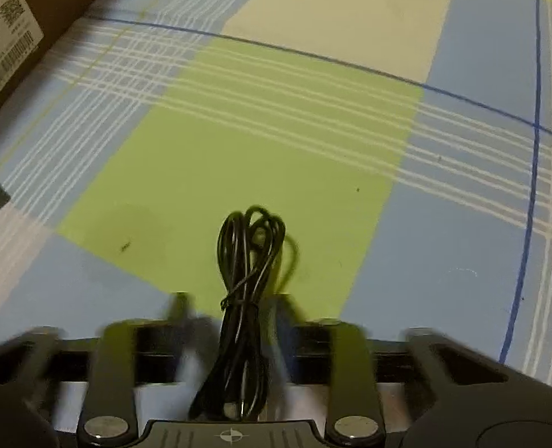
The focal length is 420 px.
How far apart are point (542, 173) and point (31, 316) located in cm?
28.4

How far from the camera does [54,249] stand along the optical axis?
20.3 cm

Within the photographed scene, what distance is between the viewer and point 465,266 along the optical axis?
186mm

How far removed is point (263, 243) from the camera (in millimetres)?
184

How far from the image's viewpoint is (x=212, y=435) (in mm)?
58

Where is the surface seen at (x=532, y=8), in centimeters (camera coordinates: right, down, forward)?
(22.7, -17.8, 28.4)

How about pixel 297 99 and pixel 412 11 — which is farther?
pixel 412 11

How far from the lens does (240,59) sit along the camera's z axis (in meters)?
0.266

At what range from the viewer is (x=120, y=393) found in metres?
0.066

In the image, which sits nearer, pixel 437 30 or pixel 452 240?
pixel 452 240

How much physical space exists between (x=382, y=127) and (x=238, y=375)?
15.6 centimetres

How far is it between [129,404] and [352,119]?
0.667 feet

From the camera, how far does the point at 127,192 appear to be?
218 millimetres

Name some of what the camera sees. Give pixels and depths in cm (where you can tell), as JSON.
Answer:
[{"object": "tablecloth", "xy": [288, 92], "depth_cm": 24.8}, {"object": "bundled black cable", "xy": [251, 246]}]

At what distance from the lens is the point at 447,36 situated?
0.267m

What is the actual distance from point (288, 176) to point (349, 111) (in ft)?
0.189

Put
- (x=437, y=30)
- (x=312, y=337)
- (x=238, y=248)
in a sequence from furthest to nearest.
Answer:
(x=437, y=30)
(x=238, y=248)
(x=312, y=337)

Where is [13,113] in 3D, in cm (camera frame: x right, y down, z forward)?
(-18.9, -7.9, 26.0)
